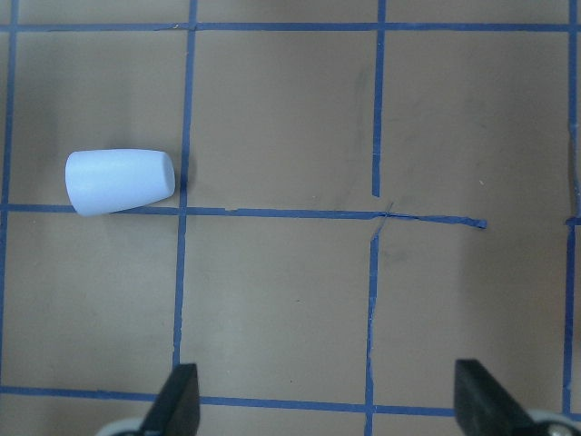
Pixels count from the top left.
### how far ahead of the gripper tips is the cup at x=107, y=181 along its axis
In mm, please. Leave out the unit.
317

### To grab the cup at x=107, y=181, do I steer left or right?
left

